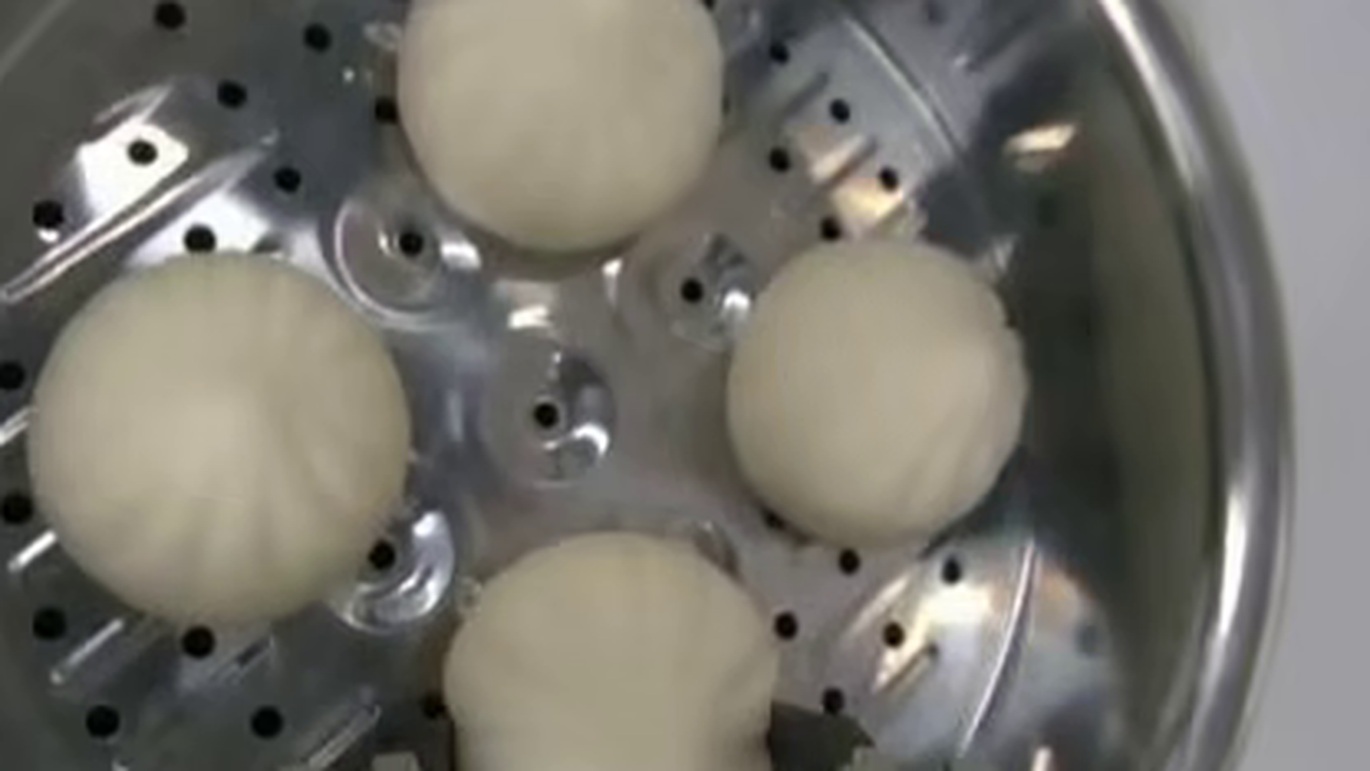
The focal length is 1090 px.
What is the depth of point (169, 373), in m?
0.181
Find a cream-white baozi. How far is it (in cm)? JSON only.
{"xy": [219, 436], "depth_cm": 18.1}
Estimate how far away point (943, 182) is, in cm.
28.5
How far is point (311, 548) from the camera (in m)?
0.194
